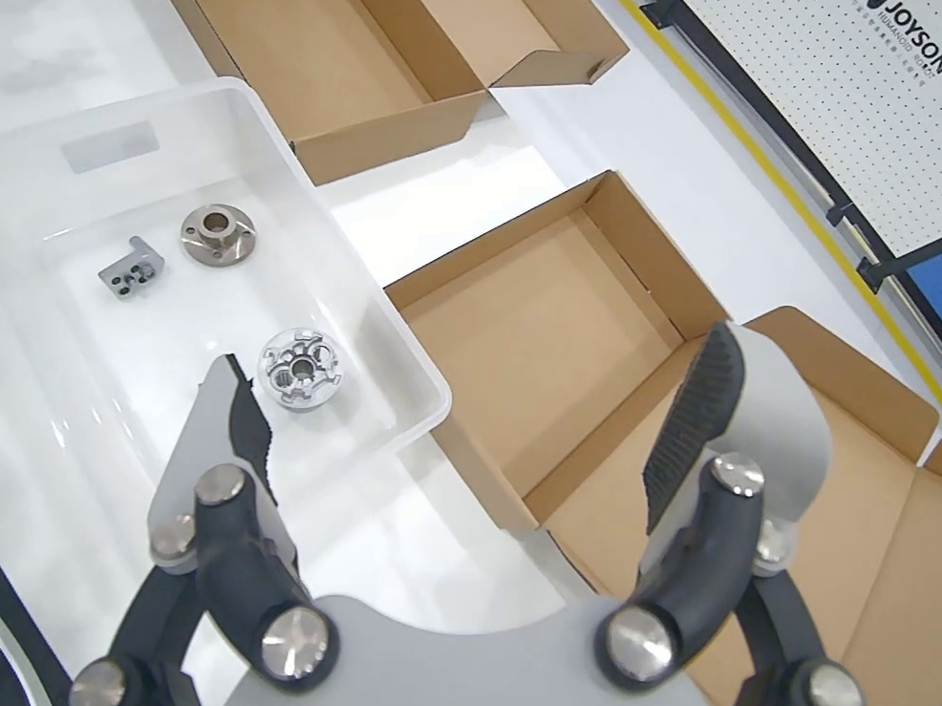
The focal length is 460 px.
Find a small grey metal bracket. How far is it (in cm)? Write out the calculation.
Position in the image: (139, 267)
Opposite edges: (112, 291), (152, 248)
Apparent size = √((152 − 112)² + (291 − 248)²) = 59 px
Physical size ≈ 4.1 cm
Distance = focal length × physical size / apparent size = 460 × 4.1 / 59 = 32.0 cm
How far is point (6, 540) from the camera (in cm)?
26.0
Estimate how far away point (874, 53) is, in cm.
144.1
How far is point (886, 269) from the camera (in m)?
1.747
